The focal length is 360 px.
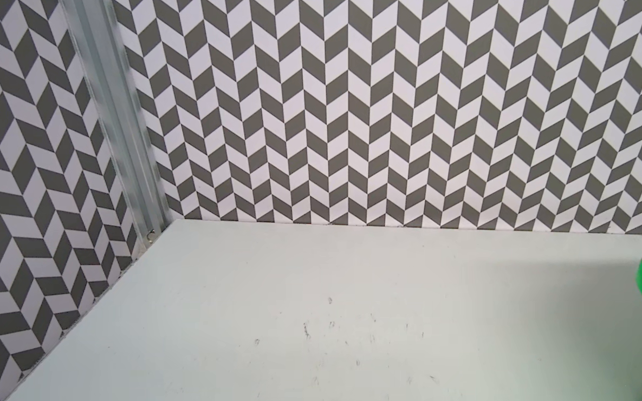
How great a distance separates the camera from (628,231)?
1.563 feet

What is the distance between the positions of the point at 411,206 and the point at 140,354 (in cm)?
34.9

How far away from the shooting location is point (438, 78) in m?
0.424

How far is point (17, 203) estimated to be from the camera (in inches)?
13.02

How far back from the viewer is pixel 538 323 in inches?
12.14

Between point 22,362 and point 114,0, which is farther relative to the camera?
point 114,0

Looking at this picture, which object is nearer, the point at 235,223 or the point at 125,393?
the point at 125,393

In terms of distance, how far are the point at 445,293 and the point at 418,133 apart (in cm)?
19.1

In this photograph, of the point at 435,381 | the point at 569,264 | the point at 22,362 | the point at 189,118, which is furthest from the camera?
the point at 189,118

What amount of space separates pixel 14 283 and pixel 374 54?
1.341ft

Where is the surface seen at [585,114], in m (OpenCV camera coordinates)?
(0.313, -0.093, 0.429)

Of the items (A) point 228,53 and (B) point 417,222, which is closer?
(A) point 228,53

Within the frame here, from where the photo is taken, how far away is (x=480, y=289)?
0.352 m

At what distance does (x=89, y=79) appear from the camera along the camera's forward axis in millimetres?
424

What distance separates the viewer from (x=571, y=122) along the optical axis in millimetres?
433

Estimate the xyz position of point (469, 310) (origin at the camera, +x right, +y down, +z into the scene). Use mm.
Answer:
(138, 96, 323)

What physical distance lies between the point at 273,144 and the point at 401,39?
185 mm

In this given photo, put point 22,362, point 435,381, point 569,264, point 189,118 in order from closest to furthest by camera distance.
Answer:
point 435,381 < point 22,362 < point 569,264 < point 189,118

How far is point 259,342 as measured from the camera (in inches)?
11.55

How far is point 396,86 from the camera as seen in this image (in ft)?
1.414

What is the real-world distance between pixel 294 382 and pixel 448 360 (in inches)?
4.78

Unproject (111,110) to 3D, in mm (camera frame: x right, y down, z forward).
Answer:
(-241, -95, 442)

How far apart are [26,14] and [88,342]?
0.909 feet
